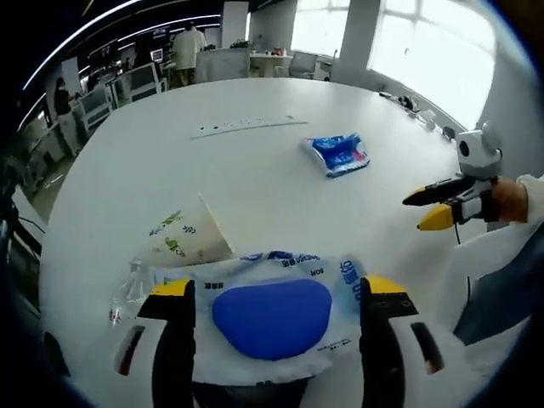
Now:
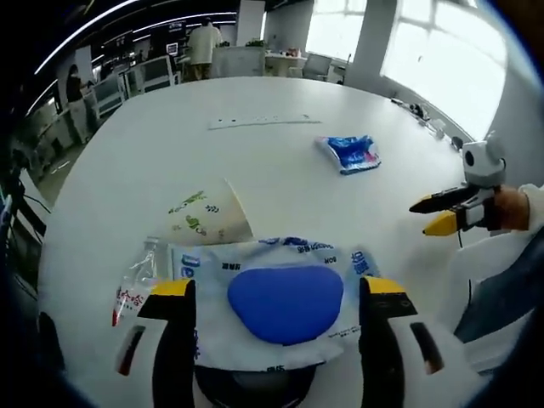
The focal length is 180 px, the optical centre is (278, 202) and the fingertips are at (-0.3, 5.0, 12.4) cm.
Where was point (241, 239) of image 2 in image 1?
[222, 257]
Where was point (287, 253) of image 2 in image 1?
[272, 268]
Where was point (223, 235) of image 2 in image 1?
[202, 255]
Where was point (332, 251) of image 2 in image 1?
[319, 262]
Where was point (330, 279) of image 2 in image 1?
[317, 291]
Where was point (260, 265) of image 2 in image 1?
[244, 283]
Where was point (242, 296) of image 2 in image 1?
[227, 314]
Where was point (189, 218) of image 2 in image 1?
[167, 240]
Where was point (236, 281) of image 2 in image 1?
[220, 300]
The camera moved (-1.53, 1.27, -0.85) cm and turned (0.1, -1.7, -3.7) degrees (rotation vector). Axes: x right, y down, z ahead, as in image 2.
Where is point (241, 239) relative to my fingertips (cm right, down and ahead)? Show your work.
In image 1: (222, 257)
Lens distortion: too large to triangulate
Depth ~ 15.9 cm
Right of the camera = (x - centre x) * depth / focal length = (241 - 278) * 15.9 / 180 = -3.3 cm
Down from the camera = (y - centre y) * depth / focal length = (239 - 202) * 15.9 / 180 = 3.3 cm
Offset = (right, down, depth) - fingertips = (-3.3, 3.3, 15.9) - (-0.3, 5.0, 12.4) = (-3.0, -1.7, 3.5) cm
Between the fingers? no
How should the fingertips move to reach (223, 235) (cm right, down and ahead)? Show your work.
In image 1: (202, 255)
Lens distortion: too large to triangulate
Depth ~ 14.9 cm
Right of the camera ~ -4.8 cm
Down from the camera ~ 2.8 cm
Offset = (right, down, depth) - fingertips = (-4.8, 2.8, 14.9) - (-0.3, 5.0, 12.4) = (-4.5, -2.2, 2.5) cm
Between the fingers? no
